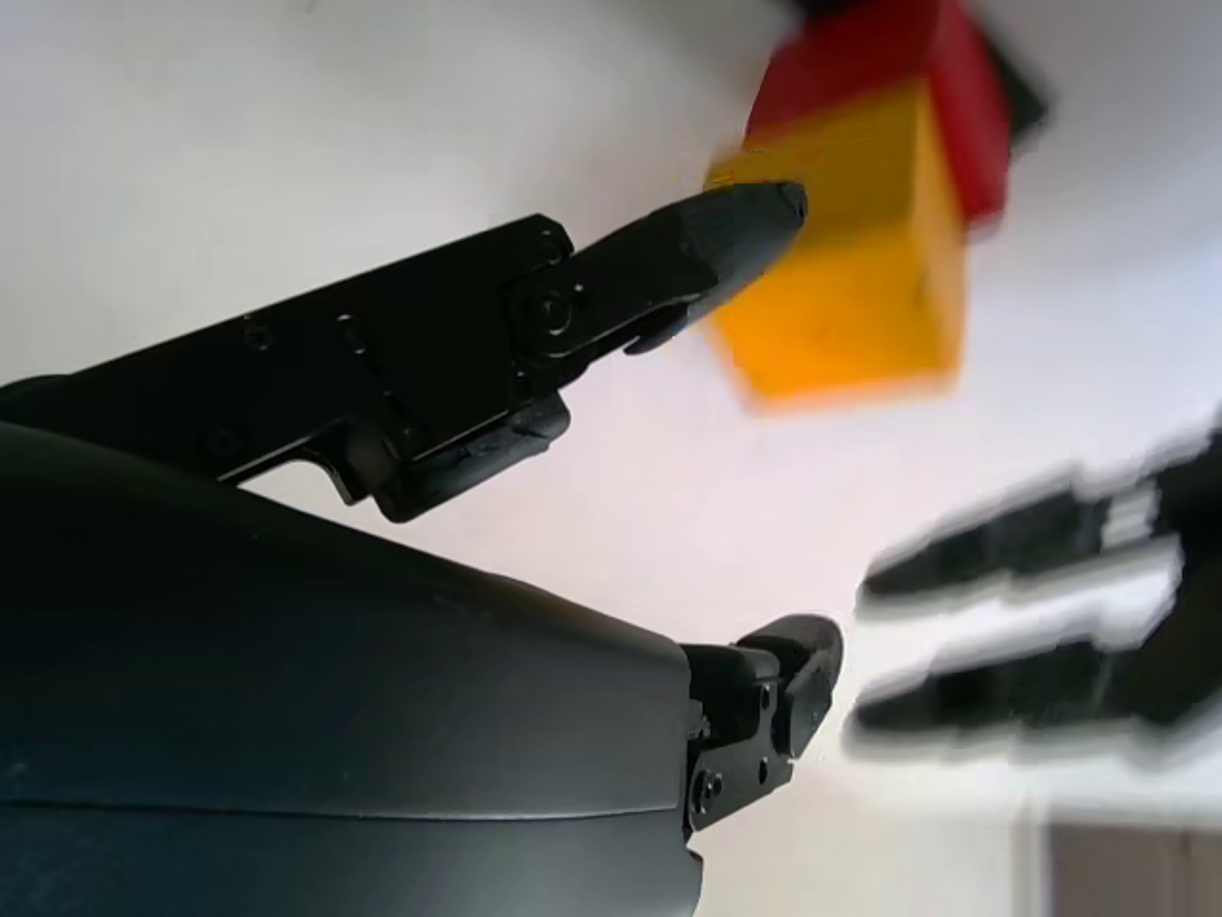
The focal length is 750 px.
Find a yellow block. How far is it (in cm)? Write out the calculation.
Pixel: (860, 306)
Edges: (818, 116), (851, 385)
Span in pixels = sqrt((851 - 818)^2 + (385 - 116)^2) = 271 px
Real span ≈ 6.0 cm
Depth = focal length * real span / span in pixels = 750 * 6.0 / 271 = 16.6 cm
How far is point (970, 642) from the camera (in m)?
0.480
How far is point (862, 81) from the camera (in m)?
0.166
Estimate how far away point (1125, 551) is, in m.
0.230
